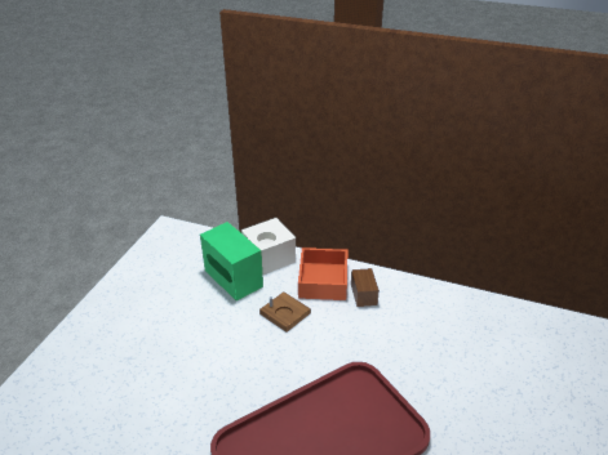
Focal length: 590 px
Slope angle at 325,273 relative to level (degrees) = 0
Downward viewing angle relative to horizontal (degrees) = 37
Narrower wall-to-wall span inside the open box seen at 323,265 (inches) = 3
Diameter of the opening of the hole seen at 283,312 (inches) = 1
